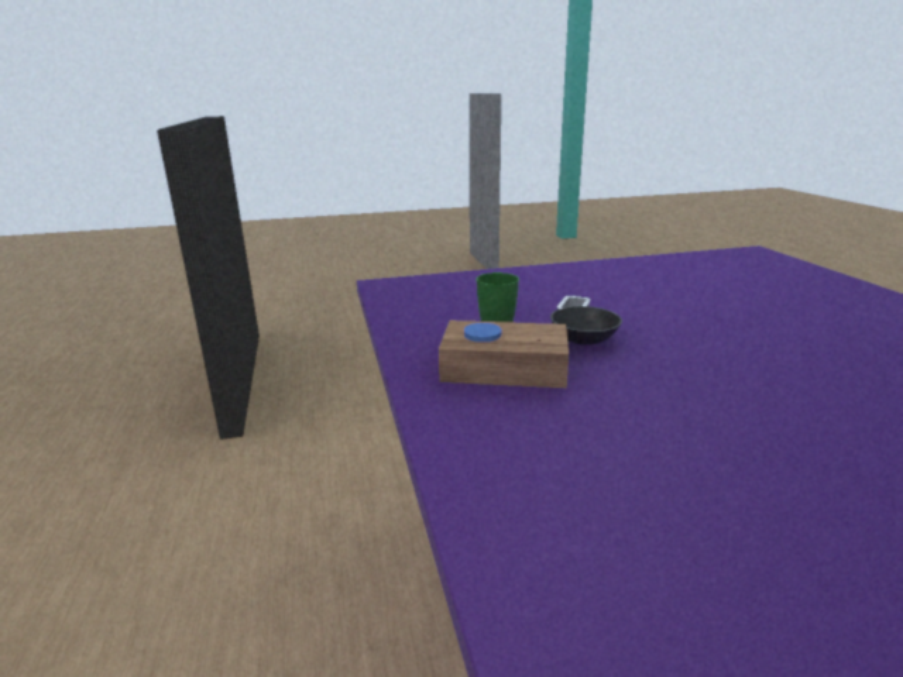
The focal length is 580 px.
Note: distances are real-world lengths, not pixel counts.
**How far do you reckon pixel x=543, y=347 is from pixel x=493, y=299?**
around 165 mm

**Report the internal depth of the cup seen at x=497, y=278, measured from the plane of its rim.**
around 83 mm

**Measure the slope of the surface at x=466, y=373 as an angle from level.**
around 90 degrees

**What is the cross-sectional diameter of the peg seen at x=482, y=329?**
around 53 mm

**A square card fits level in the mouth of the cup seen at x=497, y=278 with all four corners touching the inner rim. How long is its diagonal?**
around 65 mm

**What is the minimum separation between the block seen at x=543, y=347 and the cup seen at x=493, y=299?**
around 57 mm

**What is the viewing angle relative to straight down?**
around 67 degrees

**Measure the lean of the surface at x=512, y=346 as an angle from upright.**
around 88 degrees

